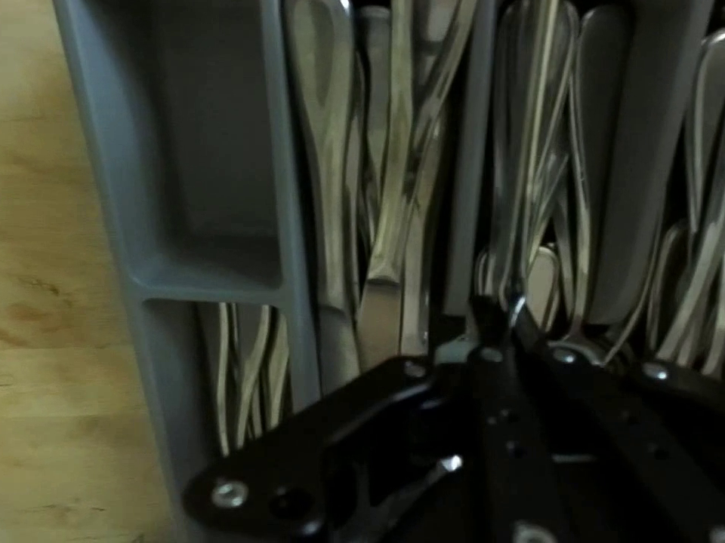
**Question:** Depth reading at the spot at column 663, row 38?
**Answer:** Seen from the camera, the spot at column 663, row 38 lies at a depth of 16.9 cm.

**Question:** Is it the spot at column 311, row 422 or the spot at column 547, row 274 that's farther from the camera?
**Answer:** Between the spot at column 547, row 274 and the spot at column 311, row 422, the one that lies farther from the camera is the spot at column 547, row 274.

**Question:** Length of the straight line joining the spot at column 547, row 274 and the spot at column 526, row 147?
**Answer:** The distance separating the spot at column 547, row 274 and the spot at column 526, row 147 is roughly 5.4 cm.

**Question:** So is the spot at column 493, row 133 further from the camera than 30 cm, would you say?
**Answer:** No

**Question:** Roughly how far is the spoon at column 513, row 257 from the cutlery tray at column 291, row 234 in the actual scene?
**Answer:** As the crow flies, the spoon at column 513, row 257 to the cutlery tray at column 291, row 234 is 8.8 cm.

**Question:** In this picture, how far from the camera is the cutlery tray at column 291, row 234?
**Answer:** The range from the camera to the cutlery tray at column 291, row 234 is 20.4 cm.

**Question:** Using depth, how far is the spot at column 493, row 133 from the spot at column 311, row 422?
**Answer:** The direct distance between the spot at column 493, row 133 and the spot at column 311, row 422 works out to 14.2 cm.

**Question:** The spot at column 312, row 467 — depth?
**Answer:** The spot at column 312, row 467 appears at a camera distance of 9.2 cm.

